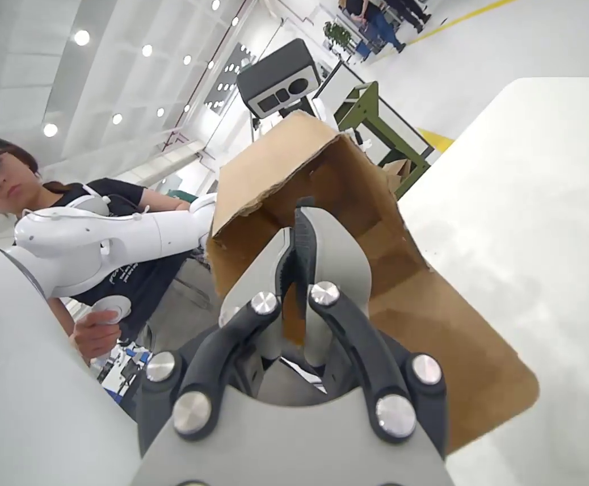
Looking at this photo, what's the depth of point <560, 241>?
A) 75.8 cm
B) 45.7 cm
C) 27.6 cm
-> C
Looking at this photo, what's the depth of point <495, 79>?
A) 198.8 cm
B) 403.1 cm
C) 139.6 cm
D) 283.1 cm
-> C
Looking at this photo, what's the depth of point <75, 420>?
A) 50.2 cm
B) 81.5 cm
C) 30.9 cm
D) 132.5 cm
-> C
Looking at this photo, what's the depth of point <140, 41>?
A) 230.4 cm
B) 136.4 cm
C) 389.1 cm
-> C
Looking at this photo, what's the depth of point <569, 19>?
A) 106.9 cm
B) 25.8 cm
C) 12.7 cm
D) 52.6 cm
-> A
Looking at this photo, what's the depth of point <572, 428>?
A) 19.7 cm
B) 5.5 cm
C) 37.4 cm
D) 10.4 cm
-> A
